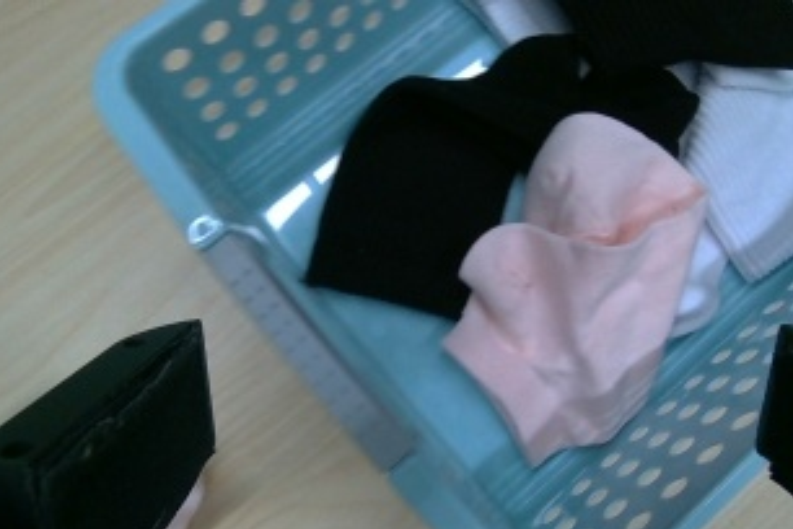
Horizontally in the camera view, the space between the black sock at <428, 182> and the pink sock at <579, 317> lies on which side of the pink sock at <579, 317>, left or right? left
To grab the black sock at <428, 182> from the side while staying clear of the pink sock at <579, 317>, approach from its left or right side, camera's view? left
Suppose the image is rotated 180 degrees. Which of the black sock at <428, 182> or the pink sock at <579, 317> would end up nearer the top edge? the pink sock
